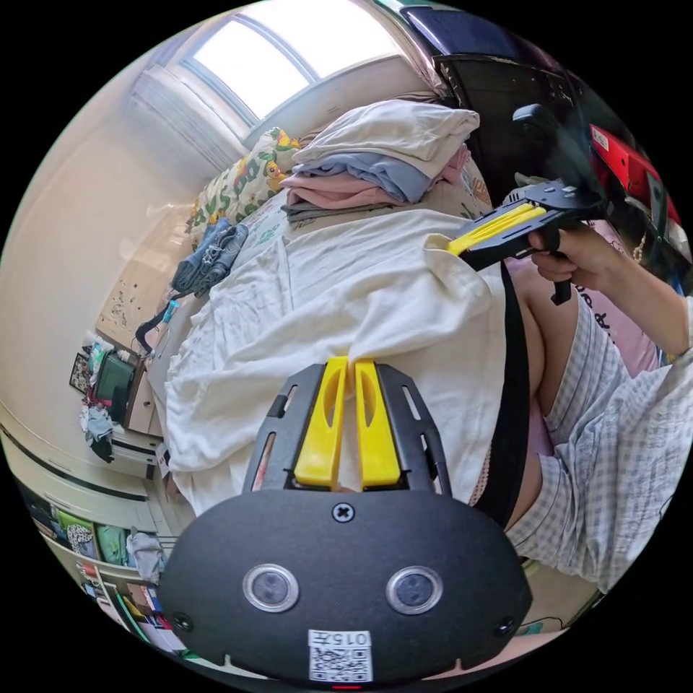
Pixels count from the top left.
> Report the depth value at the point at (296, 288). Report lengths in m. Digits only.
0.283
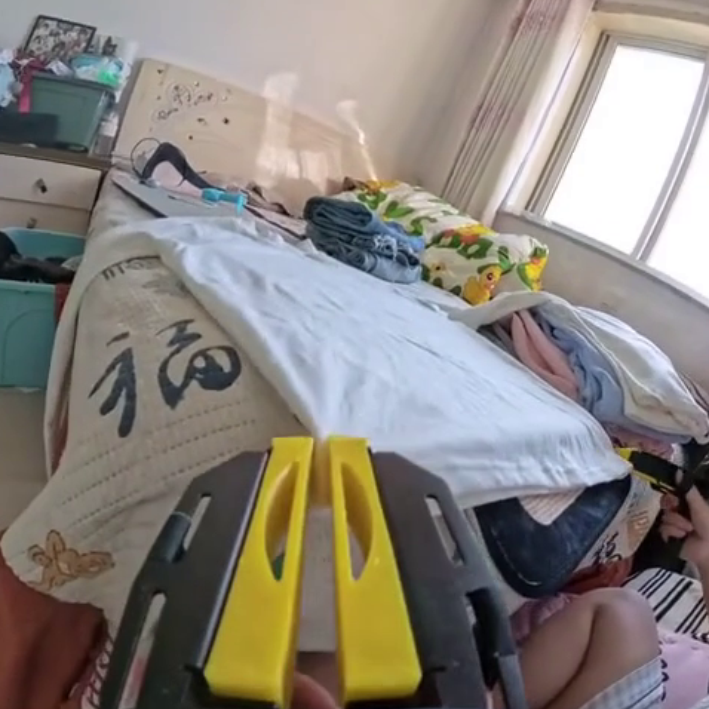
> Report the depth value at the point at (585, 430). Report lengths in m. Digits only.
0.441
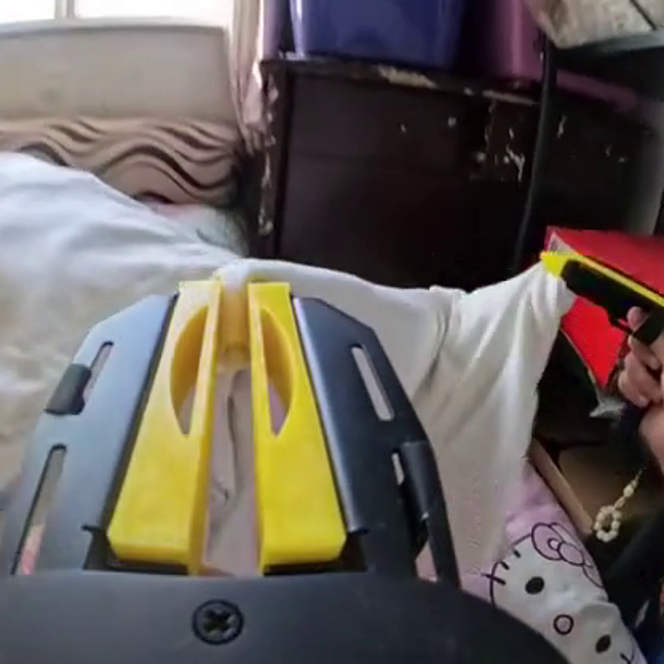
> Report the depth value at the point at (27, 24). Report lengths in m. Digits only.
1.018
